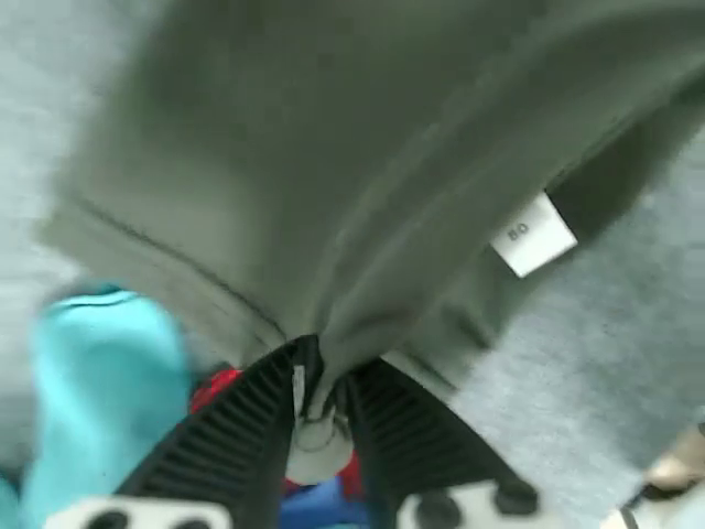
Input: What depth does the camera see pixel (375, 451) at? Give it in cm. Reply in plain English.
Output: The photo places pixel (375, 451) at a depth of 9.2 cm.
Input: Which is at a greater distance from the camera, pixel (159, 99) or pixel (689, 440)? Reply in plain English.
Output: Comparing pixel (689, 440) and pixel (159, 99), the more distant object is pixel (689, 440).
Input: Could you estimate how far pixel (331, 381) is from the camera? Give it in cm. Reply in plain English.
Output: Pixel (331, 381) has a depth from the camera of 11.8 cm.
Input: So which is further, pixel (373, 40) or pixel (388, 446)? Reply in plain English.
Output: From the camera's viewpoint, the farther of pixel (373, 40) and pixel (388, 446) is pixel (373, 40).
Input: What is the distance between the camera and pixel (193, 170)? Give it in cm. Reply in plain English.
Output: From the viewpoint of this photo, pixel (193, 170) is 16.1 cm away.
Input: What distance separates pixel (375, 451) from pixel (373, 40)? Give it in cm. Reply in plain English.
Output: Straight-line distance, pixel (375, 451) to pixel (373, 40): 11.6 cm.
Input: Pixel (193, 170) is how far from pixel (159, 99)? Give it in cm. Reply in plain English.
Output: Pixel (159, 99) and pixel (193, 170) sit about 2.4 cm from each other.
